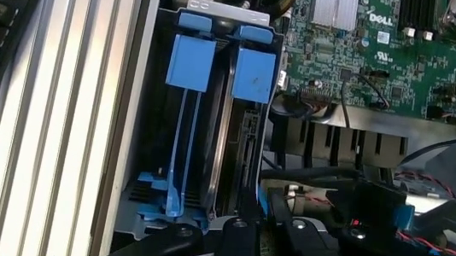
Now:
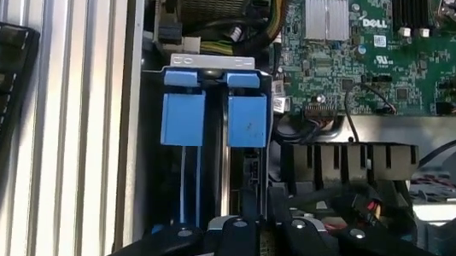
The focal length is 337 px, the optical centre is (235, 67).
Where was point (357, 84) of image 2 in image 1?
[355, 74]
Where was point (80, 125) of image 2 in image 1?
[75, 73]
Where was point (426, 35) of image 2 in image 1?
[429, 38]
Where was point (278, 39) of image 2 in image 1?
[288, 14]
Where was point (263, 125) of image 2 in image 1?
[269, 81]
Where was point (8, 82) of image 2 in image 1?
[9, 16]
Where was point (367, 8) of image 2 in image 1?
[376, 3]
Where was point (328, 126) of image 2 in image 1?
[321, 112]
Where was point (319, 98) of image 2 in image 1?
[317, 82]
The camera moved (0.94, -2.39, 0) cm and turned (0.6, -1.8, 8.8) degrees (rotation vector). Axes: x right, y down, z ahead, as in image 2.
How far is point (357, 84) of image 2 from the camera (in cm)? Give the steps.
In image 1: (355, 74)
Lens distortion: small
Corrected for the turn = (355, 74) rotated by (-0.6, 1.8, -8.8) degrees = (367, 58)
Parallax in y = 58 - 84 = -26 px
Pixels from centre = 58 - 67 = -9 px
Depth = (focal length × move down - pixels from centre × move ahead) / parallax = (337 × (-2.39) - (-9) × 0) / (-26) = (-805.43 - 0) / (-26) = -805.43 / (-26) = 31.0 cm
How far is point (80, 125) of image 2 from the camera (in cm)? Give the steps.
In image 1: (75, 73)
Lens distortion: small
Corrected for the turn = (75, 73) rotated by (-0.6, 1.8, -8.8) degrees = (91, 100)
Parallax in y = 100 - 125 = -25 px
Pixels from centre = 100 - 67 = 33 px
Depth = (focal length × move down - pixels from centre × move ahead) / parallax = (337 × (-2.39) - 33 × 0) / (-25) = (-805.43 - 0) / (-25) = -805.43 / (-25) = 32.2 cm
